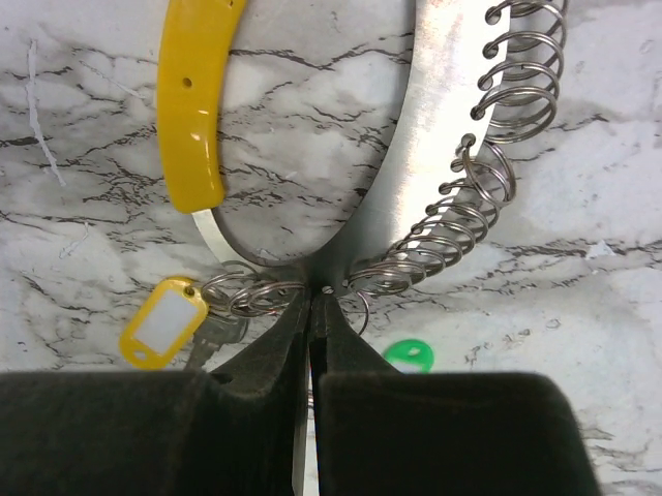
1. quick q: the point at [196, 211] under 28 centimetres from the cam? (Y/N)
Y.
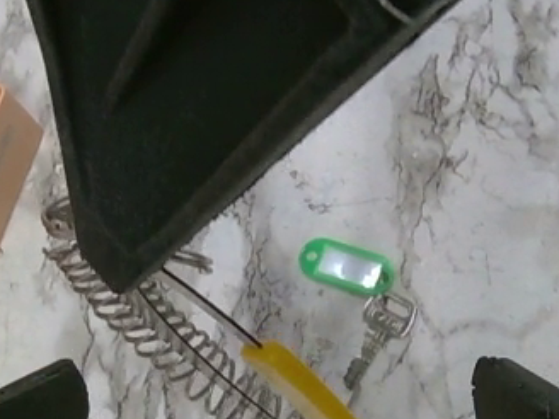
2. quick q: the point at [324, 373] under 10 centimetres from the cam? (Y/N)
N.
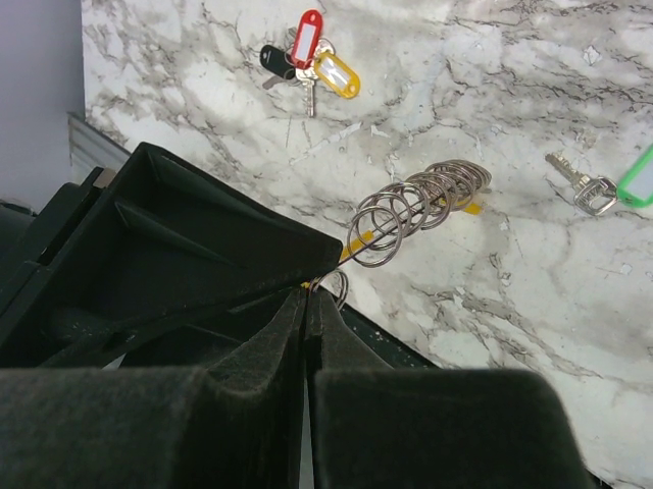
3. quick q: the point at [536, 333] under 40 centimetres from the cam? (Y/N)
Y.
